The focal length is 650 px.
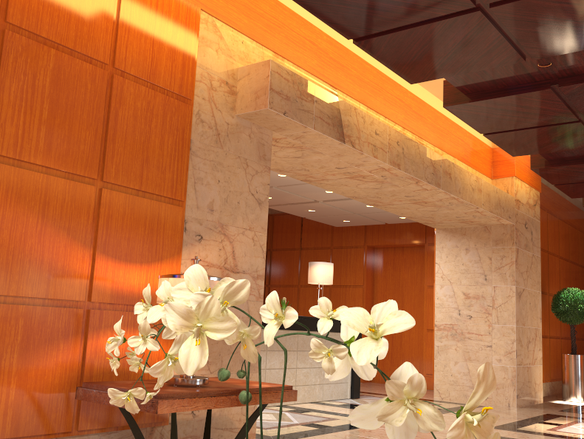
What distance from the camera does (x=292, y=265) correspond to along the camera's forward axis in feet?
46.7

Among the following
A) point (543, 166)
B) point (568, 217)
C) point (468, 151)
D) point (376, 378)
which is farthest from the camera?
point (568, 217)

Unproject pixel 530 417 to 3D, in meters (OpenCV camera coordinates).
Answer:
(3.13, 2.59, 8.69)

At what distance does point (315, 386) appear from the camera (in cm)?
901

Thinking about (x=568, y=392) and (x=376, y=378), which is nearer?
(x=568, y=392)

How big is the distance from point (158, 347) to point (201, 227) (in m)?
4.03

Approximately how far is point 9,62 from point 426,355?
9.85 m

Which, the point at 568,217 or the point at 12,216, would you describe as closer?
the point at 12,216

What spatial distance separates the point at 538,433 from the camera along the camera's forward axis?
7.21 meters

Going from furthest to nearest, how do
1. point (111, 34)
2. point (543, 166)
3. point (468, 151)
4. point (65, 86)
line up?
point (468, 151) → point (543, 166) → point (111, 34) → point (65, 86)

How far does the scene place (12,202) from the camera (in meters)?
3.79

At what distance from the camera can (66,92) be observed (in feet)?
13.6

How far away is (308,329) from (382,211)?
9.70 metres

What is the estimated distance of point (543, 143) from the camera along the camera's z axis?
775 cm

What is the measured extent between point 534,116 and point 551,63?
1.17 metres

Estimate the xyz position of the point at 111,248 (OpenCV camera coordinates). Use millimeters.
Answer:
(-1209, 195, 4347)

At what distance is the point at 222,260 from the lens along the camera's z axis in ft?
17.4

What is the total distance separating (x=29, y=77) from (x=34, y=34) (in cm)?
29

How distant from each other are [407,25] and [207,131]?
176 cm

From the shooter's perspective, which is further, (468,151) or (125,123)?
(468,151)

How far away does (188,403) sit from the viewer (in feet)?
12.0

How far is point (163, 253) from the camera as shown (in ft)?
15.5

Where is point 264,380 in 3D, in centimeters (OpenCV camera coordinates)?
(-34, 199, 814)
